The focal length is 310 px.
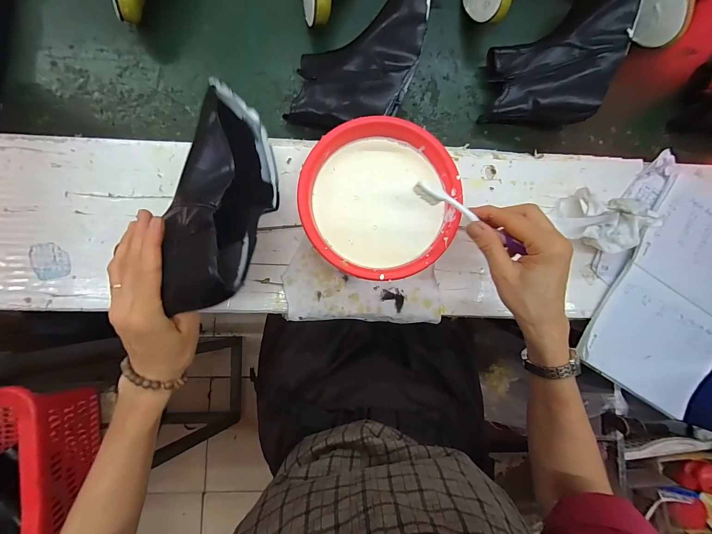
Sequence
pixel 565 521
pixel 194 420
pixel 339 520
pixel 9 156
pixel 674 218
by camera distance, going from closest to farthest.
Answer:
pixel 339 520, pixel 565 521, pixel 9 156, pixel 674 218, pixel 194 420

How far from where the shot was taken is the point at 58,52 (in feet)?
1.529

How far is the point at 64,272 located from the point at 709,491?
3.127 feet

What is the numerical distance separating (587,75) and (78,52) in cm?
74.5

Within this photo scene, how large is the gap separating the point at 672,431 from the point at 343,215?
0.702 m

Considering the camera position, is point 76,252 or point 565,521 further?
point 76,252

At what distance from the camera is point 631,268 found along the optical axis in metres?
0.436

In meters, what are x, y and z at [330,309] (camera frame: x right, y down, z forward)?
(-0.035, 0.058, 0.423)

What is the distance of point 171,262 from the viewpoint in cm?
27.9

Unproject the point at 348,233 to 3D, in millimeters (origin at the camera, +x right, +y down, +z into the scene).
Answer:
(-9, -42, 382)

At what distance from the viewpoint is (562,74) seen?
0.434m

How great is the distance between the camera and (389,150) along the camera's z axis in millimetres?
390

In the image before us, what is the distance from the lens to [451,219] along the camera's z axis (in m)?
0.372

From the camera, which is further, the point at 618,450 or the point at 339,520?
the point at 618,450

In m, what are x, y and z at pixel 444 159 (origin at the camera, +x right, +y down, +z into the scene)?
(0.108, -0.131, 0.375)

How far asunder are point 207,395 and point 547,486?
1.092 m

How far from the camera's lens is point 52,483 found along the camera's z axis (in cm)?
37.9

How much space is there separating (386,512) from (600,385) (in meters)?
0.435

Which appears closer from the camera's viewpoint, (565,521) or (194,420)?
(565,521)

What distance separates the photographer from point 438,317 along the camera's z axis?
0.430 metres

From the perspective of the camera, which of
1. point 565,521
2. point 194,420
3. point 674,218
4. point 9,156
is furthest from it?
point 194,420

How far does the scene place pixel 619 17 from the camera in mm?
414

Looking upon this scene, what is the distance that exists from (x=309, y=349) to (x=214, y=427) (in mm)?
752
